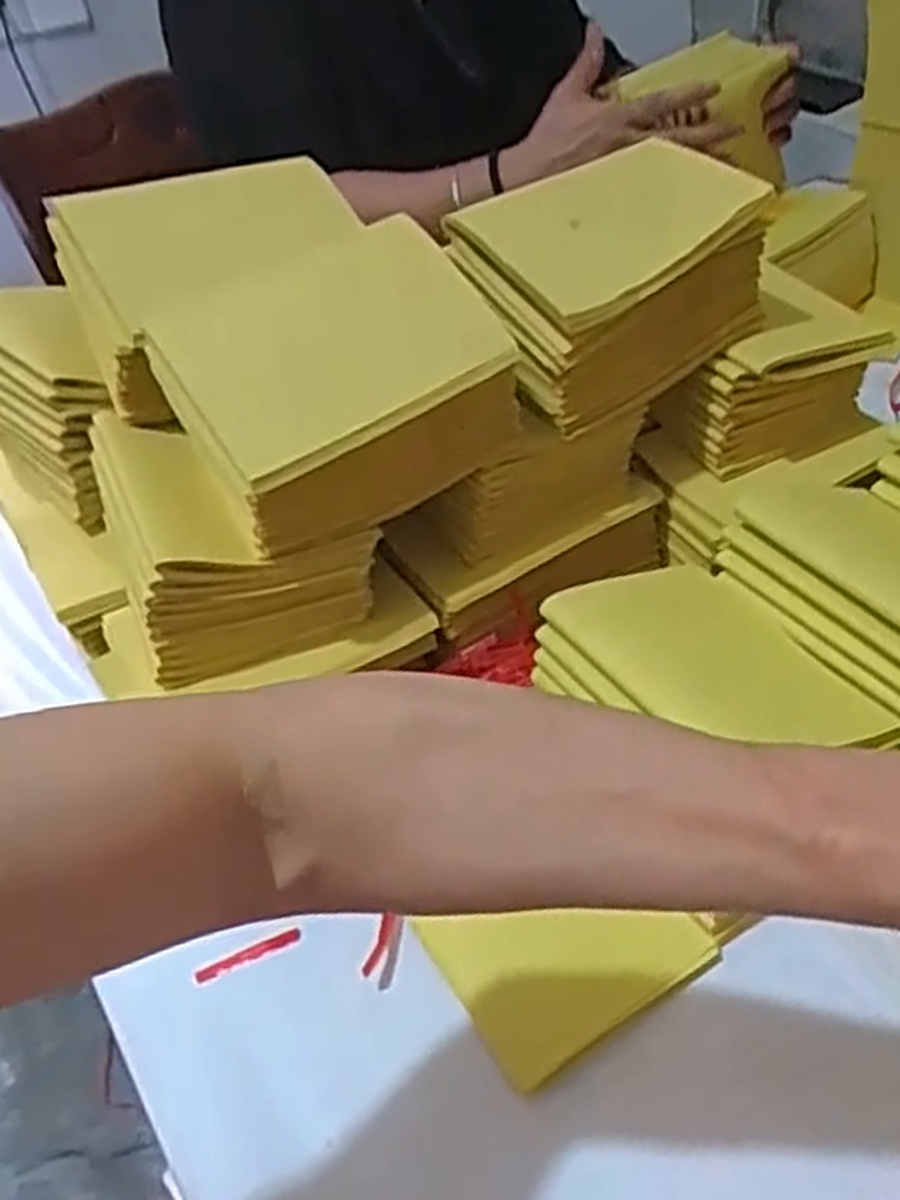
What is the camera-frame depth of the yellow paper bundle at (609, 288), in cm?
63.3
